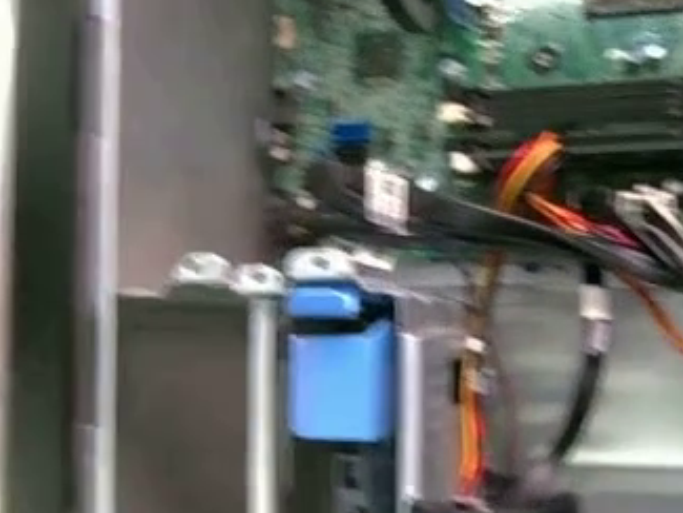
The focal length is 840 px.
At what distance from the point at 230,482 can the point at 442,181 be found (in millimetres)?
150

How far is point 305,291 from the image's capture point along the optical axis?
8.43 inches

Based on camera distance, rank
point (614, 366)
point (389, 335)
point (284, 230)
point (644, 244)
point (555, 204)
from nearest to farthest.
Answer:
point (389, 335) → point (644, 244) → point (555, 204) → point (614, 366) → point (284, 230)

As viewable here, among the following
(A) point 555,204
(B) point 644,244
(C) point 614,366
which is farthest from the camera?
(C) point 614,366

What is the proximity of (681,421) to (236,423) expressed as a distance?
183 millimetres

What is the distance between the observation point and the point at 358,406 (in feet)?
0.691

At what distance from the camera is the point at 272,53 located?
14.93 inches

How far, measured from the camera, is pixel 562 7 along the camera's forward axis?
1.117ft

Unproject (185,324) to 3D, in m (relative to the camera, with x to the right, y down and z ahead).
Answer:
(-0.056, 0.025, 0.311)

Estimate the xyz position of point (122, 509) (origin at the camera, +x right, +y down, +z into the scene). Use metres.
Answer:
(-0.067, 0.078, 0.262)

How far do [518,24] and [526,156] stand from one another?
0.312 feet

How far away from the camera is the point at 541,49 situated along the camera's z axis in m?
0.341

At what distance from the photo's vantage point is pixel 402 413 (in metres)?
0.218

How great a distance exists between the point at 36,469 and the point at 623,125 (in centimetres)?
24.0

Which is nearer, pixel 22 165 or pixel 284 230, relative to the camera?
pixel 22 165

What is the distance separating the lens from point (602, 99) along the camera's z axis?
1.071 feet

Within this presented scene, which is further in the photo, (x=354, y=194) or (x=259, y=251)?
(x=259, y=251)

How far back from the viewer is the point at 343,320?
0.217 metres

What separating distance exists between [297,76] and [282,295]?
17.8 centimetres

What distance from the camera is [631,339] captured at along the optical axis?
0.336 m

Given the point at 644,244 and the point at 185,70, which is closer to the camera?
the point at 644,244

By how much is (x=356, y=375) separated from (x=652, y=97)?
0.606 feet

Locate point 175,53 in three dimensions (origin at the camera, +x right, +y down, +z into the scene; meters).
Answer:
(-0.057, -0.070, 0.299)
